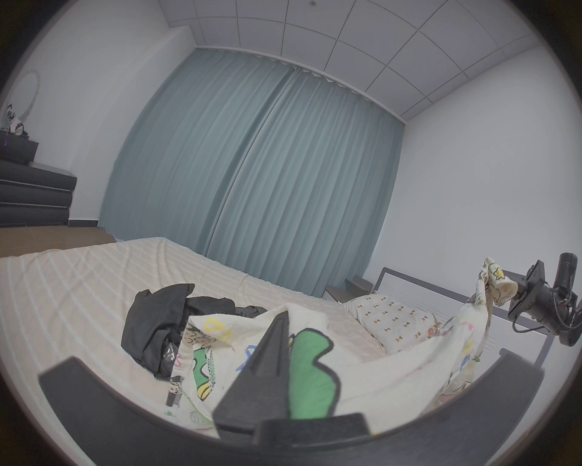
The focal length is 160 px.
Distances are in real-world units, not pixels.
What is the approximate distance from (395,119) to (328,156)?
4.371 ft

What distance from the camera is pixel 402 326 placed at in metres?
0.74

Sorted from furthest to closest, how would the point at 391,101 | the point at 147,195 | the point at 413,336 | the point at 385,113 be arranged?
the point at 385,113
the point at 391,101
the point at 147,195
the point at 413,336

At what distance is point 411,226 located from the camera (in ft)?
4.07

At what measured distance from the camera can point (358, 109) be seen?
5.193 ft

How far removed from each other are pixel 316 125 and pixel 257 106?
26.95 inches

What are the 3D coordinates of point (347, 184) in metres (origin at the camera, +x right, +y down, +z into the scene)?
(0.620, -0.517, 1.596)

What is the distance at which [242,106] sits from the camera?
54.87 inches

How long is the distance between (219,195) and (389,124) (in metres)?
2.31

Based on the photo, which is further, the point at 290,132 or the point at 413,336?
the point at 290,132

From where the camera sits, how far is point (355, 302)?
1137 mm

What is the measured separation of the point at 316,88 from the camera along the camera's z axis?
150.1 cm

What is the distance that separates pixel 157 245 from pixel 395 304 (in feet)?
5.76

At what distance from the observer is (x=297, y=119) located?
148.9 cm

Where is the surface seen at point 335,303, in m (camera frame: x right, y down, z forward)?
(0.378, 0.593, 1.222)

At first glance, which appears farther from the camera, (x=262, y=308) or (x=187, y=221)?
(x=187, y=221)

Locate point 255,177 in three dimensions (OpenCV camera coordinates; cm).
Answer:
(-34.2, -53.8, 146.1)

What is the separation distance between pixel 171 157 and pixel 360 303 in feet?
7.48

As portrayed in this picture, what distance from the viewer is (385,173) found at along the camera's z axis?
1.65m

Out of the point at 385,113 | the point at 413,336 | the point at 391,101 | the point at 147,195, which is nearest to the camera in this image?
the point at 413,336

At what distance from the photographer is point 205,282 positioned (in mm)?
762

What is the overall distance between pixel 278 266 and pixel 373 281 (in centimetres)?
99.7
